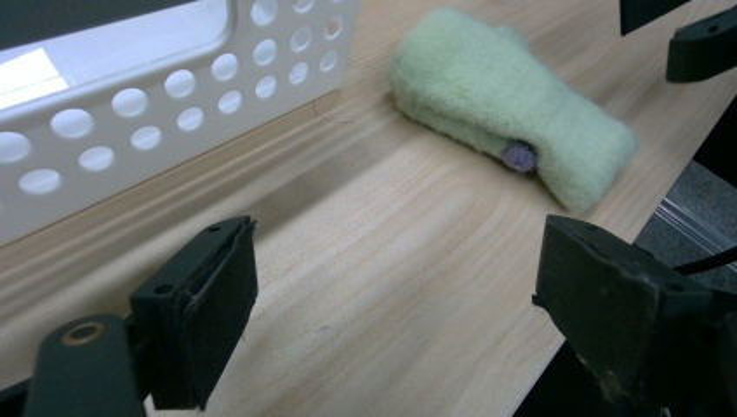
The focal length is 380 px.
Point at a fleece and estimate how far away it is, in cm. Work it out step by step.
Position in the image: (475, 89)
Opposite edges: (403, 40), (622, 165)
Apparent span = sqrt((622 - 403)^2 + (165 - 40)^2) = 252 px
Actual span ≈ 10.8 cm
Depth = focal length * actual span / apparent span = 380 * 10.8 / 252 = 16.3 cm
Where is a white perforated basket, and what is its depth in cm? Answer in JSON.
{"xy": [96, 136], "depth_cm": 10.6}
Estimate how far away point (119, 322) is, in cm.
6.1
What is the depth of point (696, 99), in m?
0.230
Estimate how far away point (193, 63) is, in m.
0.110
